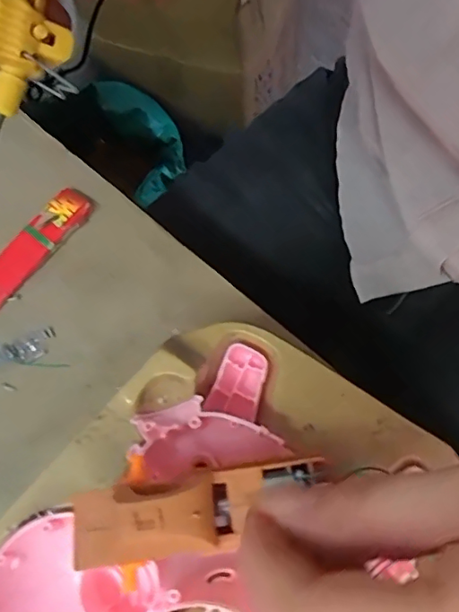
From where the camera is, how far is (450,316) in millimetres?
300

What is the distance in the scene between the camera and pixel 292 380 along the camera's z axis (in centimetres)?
24.9

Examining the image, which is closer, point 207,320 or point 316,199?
point 207,320

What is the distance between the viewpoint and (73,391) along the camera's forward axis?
28.9 centimetres

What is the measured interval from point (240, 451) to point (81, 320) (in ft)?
0.389

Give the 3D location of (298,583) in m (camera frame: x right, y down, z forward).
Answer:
(0.015, 0.059, 0.119)

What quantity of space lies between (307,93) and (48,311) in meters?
0.294

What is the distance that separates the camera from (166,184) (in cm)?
74.6

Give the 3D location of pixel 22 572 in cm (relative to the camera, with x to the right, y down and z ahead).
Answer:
(-7.9, 10.3, 22.7)

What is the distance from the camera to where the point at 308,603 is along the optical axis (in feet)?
0.372

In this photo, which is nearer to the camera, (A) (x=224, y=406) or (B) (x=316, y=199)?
(A) (x=224, y=406)

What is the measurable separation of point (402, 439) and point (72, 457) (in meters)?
0.140

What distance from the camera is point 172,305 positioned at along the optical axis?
296 mm

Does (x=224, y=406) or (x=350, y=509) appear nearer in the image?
(x=350, y=509)

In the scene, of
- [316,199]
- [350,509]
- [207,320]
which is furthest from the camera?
[316,199]

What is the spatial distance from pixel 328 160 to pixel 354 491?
326 millimetres

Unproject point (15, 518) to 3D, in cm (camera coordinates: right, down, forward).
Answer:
(-8.1, 8.1, 22.4)

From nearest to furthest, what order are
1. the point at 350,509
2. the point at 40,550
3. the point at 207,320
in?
the point at 350,509
the point at 40,550
the point at 207,320

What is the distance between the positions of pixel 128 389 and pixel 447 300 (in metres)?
0.182

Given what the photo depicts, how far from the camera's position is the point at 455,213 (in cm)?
24.8

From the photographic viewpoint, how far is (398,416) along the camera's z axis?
0.785 ft

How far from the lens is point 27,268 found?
307 millimetres

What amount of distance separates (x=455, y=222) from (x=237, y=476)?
156 millimetres
